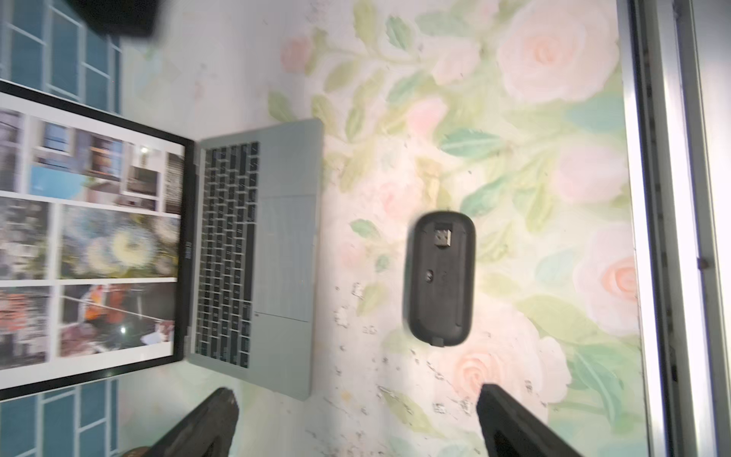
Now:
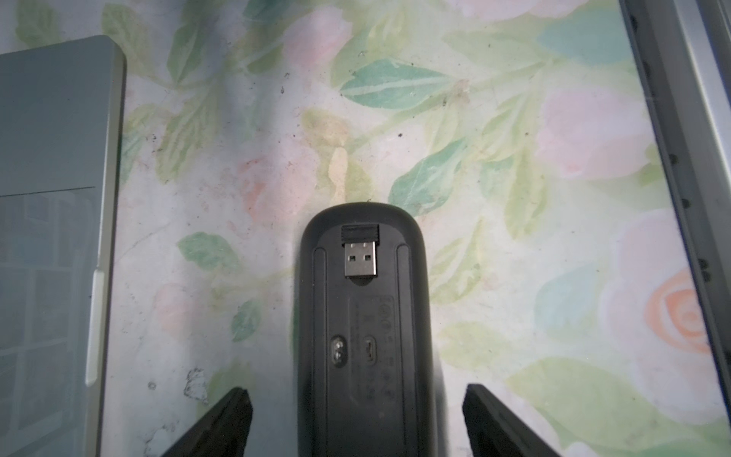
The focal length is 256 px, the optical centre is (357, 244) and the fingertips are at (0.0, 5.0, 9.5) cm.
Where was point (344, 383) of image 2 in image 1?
[430, 289]
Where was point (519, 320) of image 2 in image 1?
[525, 274]
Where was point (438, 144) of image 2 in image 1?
[491, 178]
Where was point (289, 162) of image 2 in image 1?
[407, 185]
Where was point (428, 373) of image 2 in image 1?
[469, 289]
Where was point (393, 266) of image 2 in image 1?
[458, 242]
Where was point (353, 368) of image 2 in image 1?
[435, 284]
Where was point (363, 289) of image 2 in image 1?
[443, 251]
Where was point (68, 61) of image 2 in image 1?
[298, 130]
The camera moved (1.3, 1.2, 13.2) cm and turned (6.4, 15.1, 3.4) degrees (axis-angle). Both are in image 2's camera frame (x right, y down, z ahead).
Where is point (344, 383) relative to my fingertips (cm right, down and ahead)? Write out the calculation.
In image 1: (430, 289)
Lens distortion: small
Without the rotation = (430, 289) rotated by (-6.4, -15.1, -3.4) degrees = (365, 314)
Parallax in y = 314 - 383 = -69 px
Pixels from centre = 314 - 244 = 70 px
Depth = (focal length * move down - pixels from centre * move ahead) / parallax = (256 * 1.2 - 70 * 13.2) / (-69) = (307.2 - 924) / (-69) = -616.8 / (-69) = 8.9 cm
Right of the camera ≈ -0.5 cm
Down from the camera ≈ 4.5 cm
From the fingertips = (right, down, depth) - fingertips = (-0.5, 4.5, 8.9) - (0.0, 5.0, 9.5) = (-0.5, -0.5, -0.6) cm
Between the fingers? yes
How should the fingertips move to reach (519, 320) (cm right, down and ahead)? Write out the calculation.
In image 1: (525, 274)
Lens distortion: small
Without the rotation = (525, 274) rotated by (-6.4, -15.1, -3.4) degrees = (445, 291)
Parallax in x = 445 - 519 = -74 px
Pixels from centre = 445 - 357 = 88 px
Depth = (focal length * move right - pixels from centre * move ahead) / parallax = (256 * 1.3 - 88 * 13.2) / (-74) = (332.8 - 1161.6) / (-74) = -828.8 / (-74) = 11.2 cm
Right of the camera ≈ 7.1 cm
Down from the camera ≈ 3.1 cm
From the fingertips = (right, down, depth) - fingertips = (7.1, 3.1, 11.2) - (0.0, 5.0, 9.5) = (7.1, -1.9, 1.7) cm
Between the fingers? no
